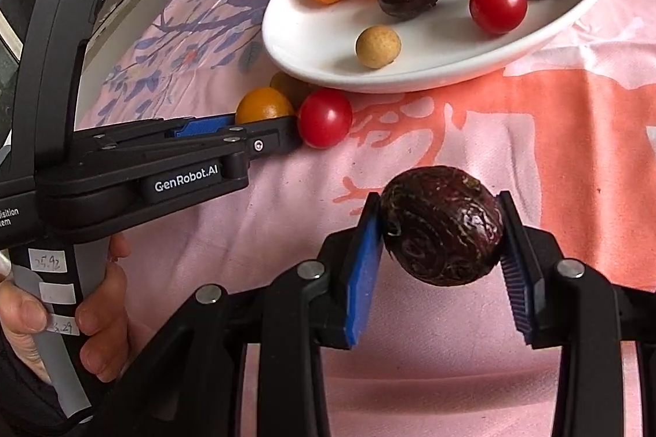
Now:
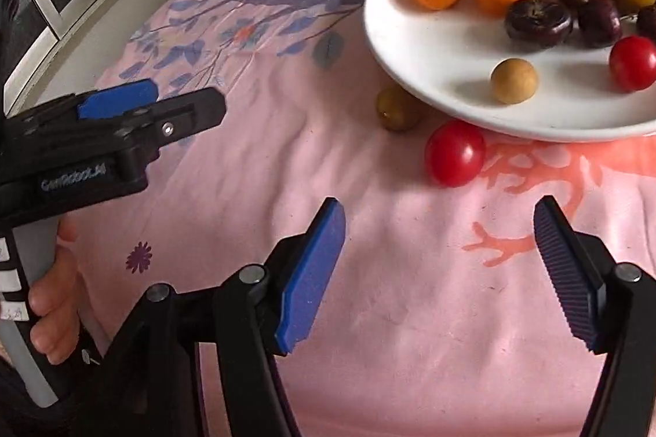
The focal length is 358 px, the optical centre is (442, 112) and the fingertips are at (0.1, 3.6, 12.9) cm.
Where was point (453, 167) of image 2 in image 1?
[319, 130]
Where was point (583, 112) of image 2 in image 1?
[441, 61]
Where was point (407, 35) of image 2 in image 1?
[302, 29]
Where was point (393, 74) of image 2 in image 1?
[277, 63]
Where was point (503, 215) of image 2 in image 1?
[370, 167]
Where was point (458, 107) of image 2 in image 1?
[327, 78]
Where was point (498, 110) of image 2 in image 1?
[366, 75]
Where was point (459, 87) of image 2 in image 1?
[338, 63]
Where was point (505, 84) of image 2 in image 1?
[365, 49]
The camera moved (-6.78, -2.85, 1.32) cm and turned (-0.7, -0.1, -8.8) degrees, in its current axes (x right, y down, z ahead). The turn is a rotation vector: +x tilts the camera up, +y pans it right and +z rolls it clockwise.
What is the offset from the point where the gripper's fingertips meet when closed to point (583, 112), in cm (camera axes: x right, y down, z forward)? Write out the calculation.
Same point in image 1: (441, 61)
Lens distortion: small
Without the rotation = (441, 61) rotated by (0.7, 0.1, 8.8) degrees = (450, 57)
Parallax in x = 450 - 583 = -133 px
Pixels from centre = 450 - 442 = 8 px
Depth = (focal length × move right - pixels from centre × move ahead) / parallax = (358 × (-6.78) - 8 × 1.32) / (-133) = (-2427.24 - 10.56) / (-133) = -2437.8 / (-133) = 18.3 cm
Right of the camera ≈ 7.7 cm
Down from the camera ≈ 0.0 cm
Offset = (right, down, depth) - fingertips = (7.7, 0.0, 18.3) - (0.1, 3.6, 12.9) = (7.6, -3.6, 5.4) cm
Between the fingers? no
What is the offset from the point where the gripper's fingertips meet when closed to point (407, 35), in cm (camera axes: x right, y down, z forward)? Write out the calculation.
Same point in image 1: (302, 29)
Lens distortion: too large to triangulate
Depth ≈ 23.0 cm
Right of the camera = (x - centre x) × depth / focal length = (407 - 442) × 23.0 / 358 = -2.2 cm
Down from the camera = (y - centre y) × depth / focal length = (35 - 112) × 23.0 / 358 = -4.9 cm
Offset = (right, down, depth) - fingertips = (-2.2, -4.9, 23.0) - (0.1, 3.6, 12.9) = (-2.3, -8.5, 10.1) cm
Between the fingers? no
